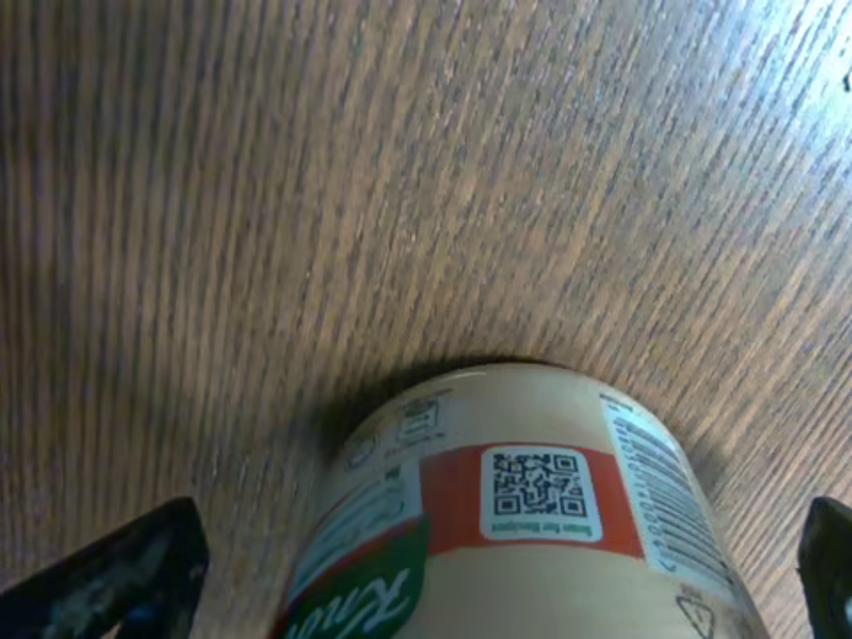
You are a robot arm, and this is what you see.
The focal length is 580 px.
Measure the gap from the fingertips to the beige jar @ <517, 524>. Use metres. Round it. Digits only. 0.04
